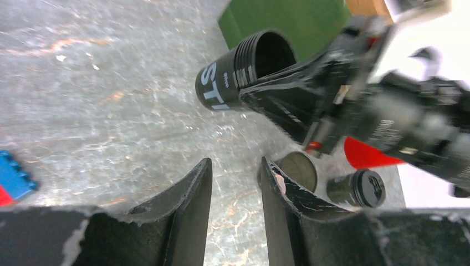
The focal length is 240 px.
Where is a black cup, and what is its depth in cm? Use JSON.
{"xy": [261, 55], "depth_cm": 29.4}
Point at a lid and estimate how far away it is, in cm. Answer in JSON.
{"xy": [371, 185], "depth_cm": 50.7}
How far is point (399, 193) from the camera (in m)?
0.745
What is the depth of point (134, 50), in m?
0.431
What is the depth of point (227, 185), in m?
0.454
